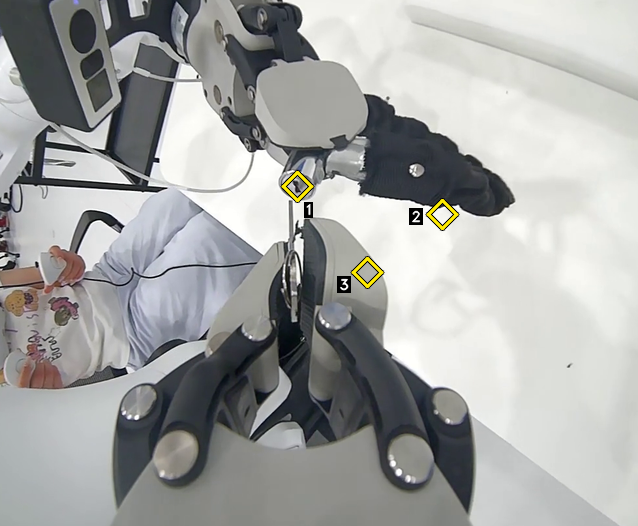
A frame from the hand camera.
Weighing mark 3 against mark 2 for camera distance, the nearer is mark 3.
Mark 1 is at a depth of 14.3 cm.
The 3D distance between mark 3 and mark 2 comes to 31.0 cm.
